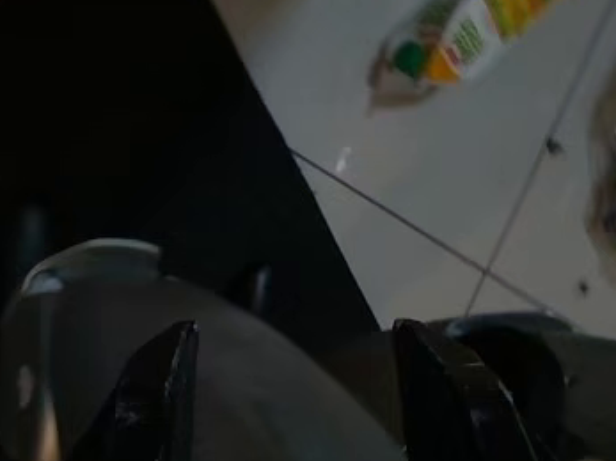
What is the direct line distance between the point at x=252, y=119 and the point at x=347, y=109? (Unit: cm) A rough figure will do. 10 centimeters
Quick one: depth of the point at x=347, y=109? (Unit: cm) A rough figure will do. 72 centimeters
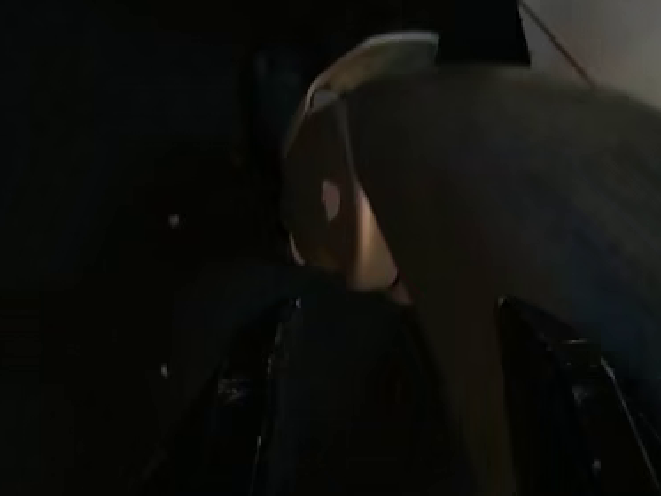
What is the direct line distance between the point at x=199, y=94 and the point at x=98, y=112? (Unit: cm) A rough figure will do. 8 centimeters
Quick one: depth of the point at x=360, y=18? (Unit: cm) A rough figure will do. 60 centimeters
